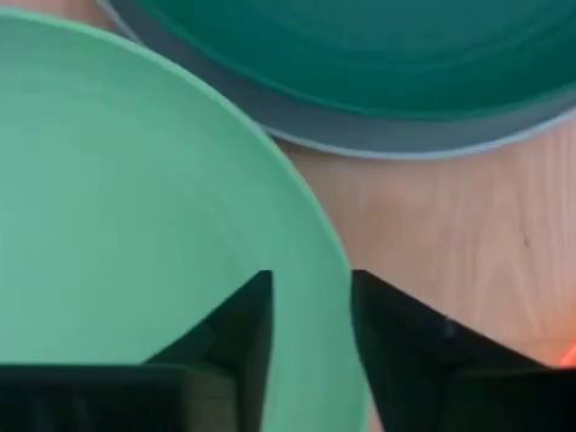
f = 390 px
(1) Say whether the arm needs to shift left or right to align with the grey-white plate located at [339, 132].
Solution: right
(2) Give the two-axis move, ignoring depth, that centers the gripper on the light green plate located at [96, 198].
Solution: left by 78mm and up by 10mm
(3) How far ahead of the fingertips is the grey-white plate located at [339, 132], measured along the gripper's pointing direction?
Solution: 45mm
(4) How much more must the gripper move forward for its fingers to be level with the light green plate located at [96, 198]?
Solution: 46mm
